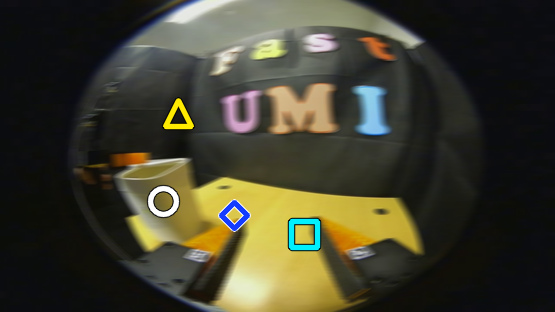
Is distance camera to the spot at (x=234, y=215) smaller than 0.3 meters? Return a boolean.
false

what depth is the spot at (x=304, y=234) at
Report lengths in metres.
0.408 meters

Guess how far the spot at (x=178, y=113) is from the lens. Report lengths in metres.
1.032 meters

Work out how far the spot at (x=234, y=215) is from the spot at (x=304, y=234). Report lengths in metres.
0.283 meters

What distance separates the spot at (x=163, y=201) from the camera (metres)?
0.253 meters

